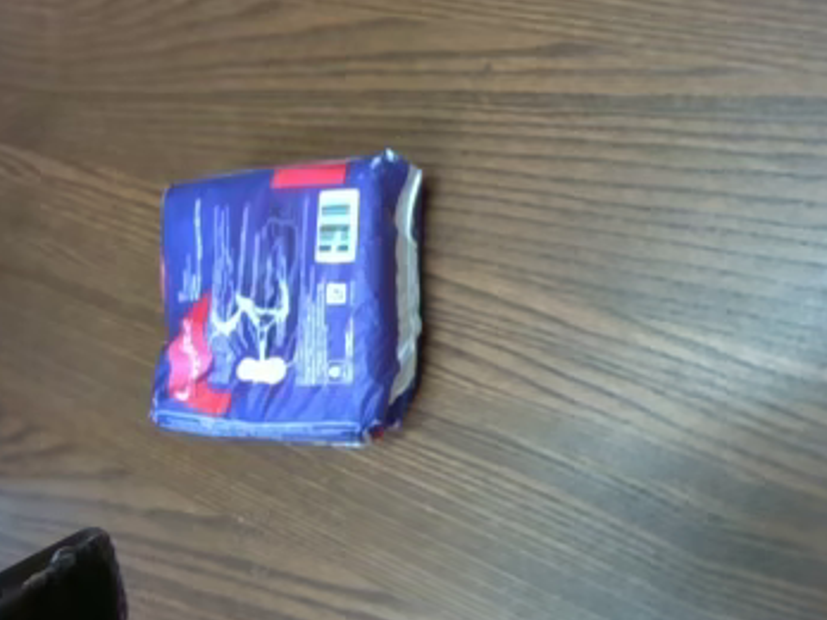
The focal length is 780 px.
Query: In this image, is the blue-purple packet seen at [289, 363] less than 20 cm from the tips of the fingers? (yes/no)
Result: No.
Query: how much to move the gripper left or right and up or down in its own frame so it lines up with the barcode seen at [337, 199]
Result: Left: 7.0 cm, down: 3.5 cm.
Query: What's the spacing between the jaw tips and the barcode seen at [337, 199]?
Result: About 26.8 cm.
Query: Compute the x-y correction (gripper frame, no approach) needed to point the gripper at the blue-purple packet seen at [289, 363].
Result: Left: 8.9 cm, down: 9.8 cm.
